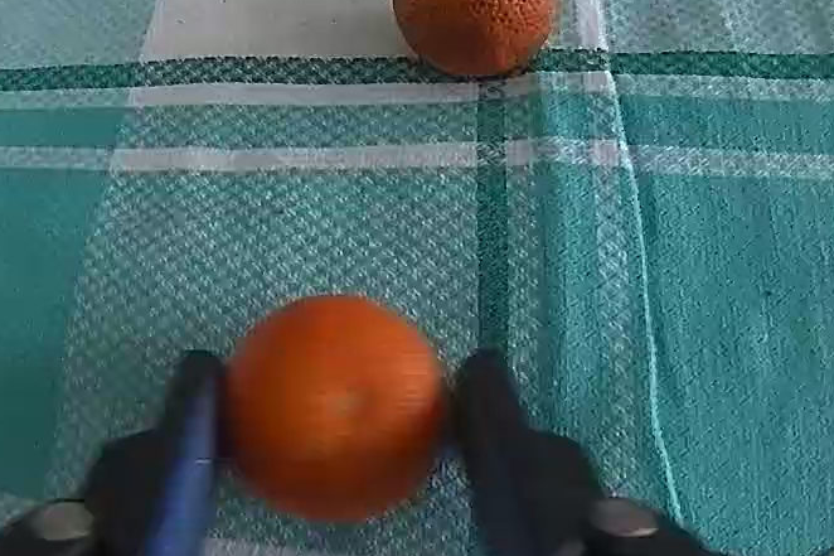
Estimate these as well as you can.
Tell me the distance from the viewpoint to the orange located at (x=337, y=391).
10.3 cm
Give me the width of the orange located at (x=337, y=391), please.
3.1 cm
